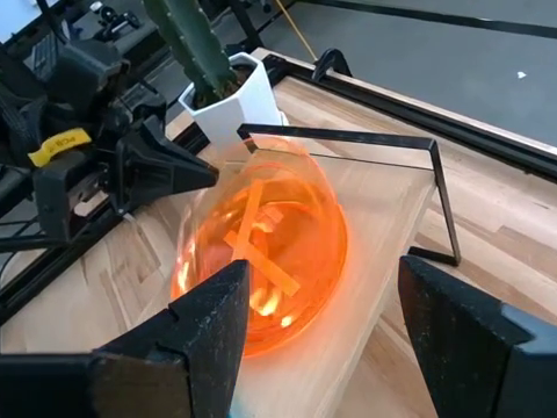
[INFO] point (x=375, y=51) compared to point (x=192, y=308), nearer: point (x=192, y=308)
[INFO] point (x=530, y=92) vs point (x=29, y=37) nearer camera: point (x=530, y=92)
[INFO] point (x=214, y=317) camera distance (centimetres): 7.0
